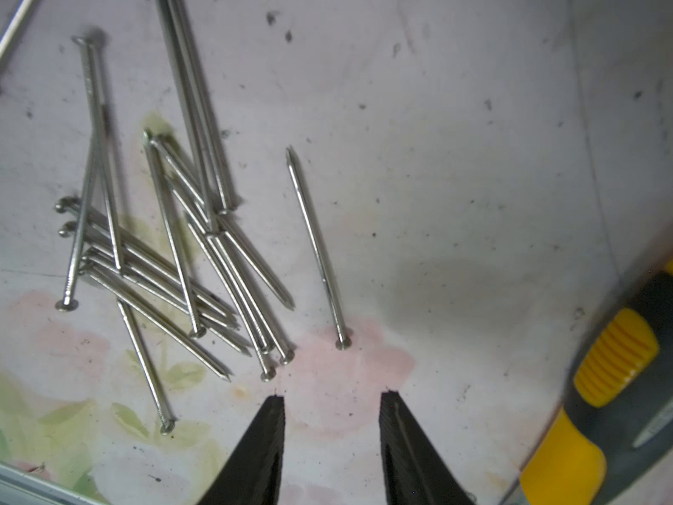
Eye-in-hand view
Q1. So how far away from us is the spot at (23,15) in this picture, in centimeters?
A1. Depth: 8cm.

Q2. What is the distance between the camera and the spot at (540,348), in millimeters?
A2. It's about 118mm away.

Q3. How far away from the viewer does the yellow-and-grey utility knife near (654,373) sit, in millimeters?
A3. 94mm, roughly.

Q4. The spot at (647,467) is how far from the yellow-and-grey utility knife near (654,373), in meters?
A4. The distance is about 0.04m.

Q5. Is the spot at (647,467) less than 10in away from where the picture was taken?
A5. Yes.

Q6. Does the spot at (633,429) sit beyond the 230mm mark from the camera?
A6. No.

